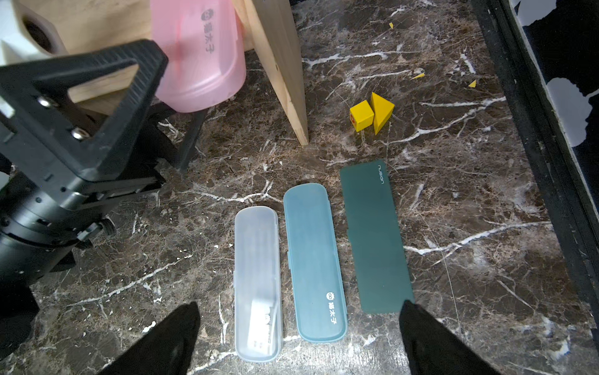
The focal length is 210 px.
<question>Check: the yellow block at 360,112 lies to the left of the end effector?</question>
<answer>no</answer>
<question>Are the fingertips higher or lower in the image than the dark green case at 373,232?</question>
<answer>lower</answer>
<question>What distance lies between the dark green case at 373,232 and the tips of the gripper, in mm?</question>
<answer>approx. 235 millimetres</answer>
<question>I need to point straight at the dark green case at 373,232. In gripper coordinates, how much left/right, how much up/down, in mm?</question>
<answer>right by 109 millimetres / down by 95 millimetres</answer>
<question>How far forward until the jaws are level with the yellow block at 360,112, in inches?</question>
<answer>approx. 11.5 inches</answer>
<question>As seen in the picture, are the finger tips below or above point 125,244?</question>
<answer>below</answer>
